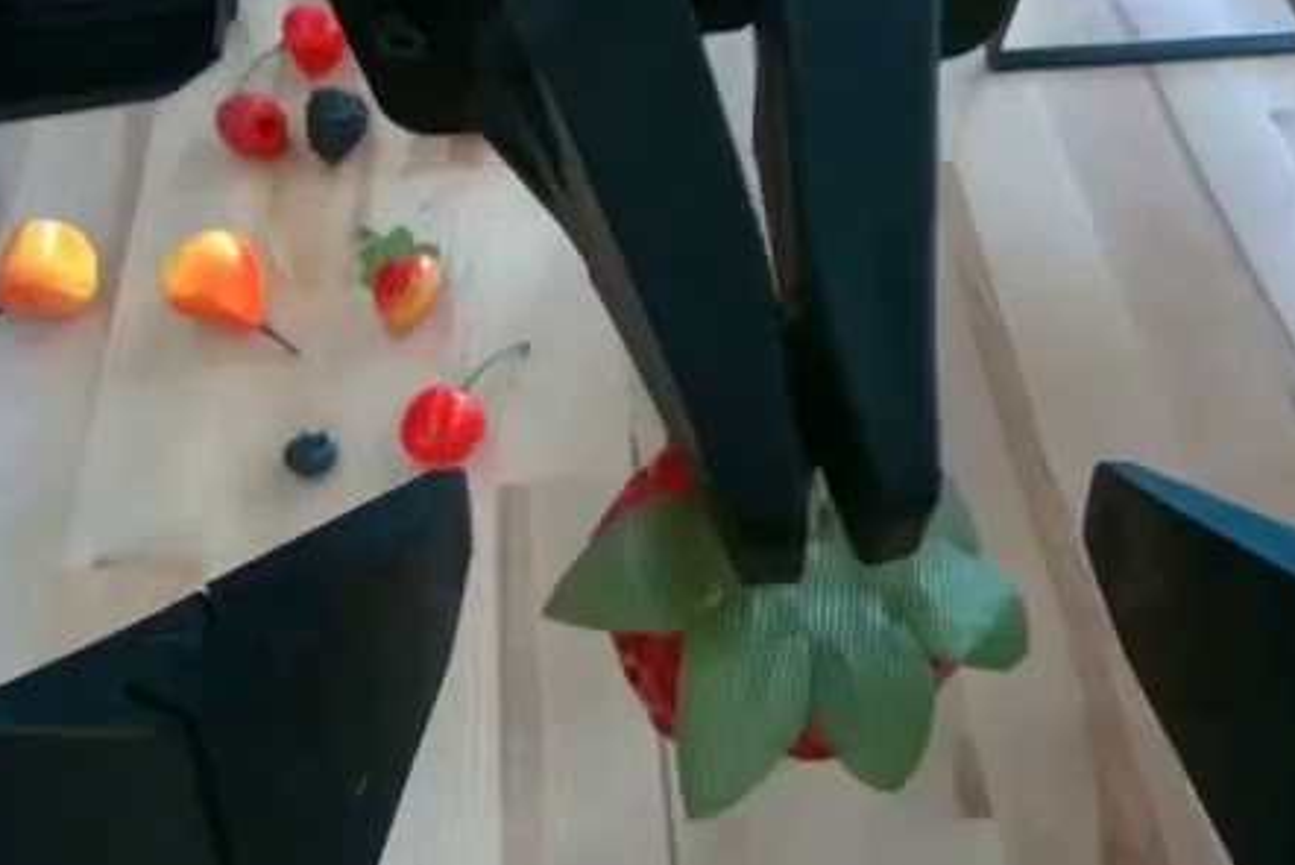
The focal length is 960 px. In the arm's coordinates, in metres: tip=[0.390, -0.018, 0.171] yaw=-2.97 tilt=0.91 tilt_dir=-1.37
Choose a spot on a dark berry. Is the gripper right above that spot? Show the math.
Dark berry: at (338, 109)
Where the gripper would land: (797, 521)
Offset right in the picture ≈ -0.152 m
Offset up in the picture ≈ 0.222 m
Picture right, in the arm's axes = (cos(yaw), sin(yaw)) = (cos(-2.97), sin(-2.97)) = (-0.985, -0.171)
Picture up, in the arm's axes = (-sin(yaw), cos(yaw)) = (0.171, -0.985)
Move = offset right × picture right + offset up × picture up = -0.152 × (-0.985, -0.171) + 0.222 × (0.171, -0.985) = (0.188, -0.193) m
Target = tip + move = (0.390, -0.018) + (0.188, -0.193) = (0.578, -0.211) m
Length of the move = √(0.188² + (-0.193)²) = 0.269 m
Lined up (within 0.02 m)? 0.269 ≥ 0.02, so no
